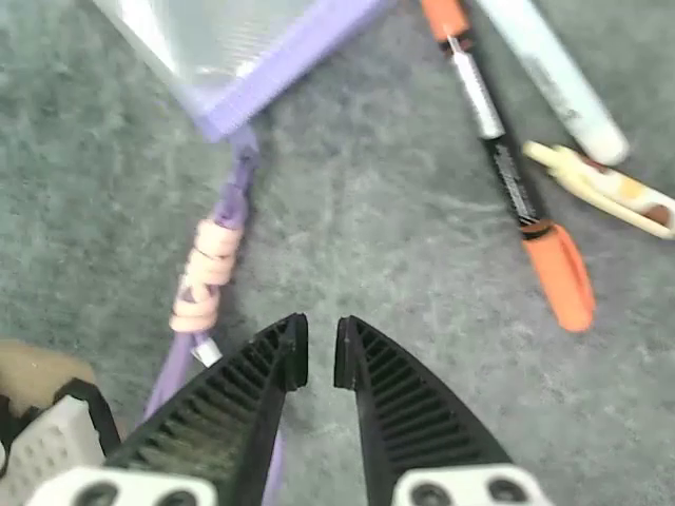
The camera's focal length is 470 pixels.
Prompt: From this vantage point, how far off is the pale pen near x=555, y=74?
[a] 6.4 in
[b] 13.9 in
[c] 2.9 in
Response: [a]

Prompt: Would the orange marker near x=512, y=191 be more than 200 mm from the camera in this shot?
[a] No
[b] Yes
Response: [a]

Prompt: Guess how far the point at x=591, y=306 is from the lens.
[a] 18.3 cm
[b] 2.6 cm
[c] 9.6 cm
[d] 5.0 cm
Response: [a]

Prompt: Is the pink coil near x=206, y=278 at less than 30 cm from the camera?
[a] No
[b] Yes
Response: [b]

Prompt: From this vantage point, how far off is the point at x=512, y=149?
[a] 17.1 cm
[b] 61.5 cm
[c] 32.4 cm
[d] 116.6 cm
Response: [a]

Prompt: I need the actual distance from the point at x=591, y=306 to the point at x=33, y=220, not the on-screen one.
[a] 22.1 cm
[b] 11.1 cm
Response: [a]

